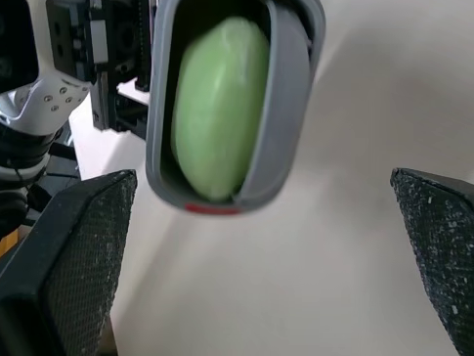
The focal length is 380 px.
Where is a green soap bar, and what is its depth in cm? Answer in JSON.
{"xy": [222, 80], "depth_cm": 8.5}
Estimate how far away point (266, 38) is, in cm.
9.1
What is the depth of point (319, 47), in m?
0.099
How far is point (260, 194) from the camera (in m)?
0.095
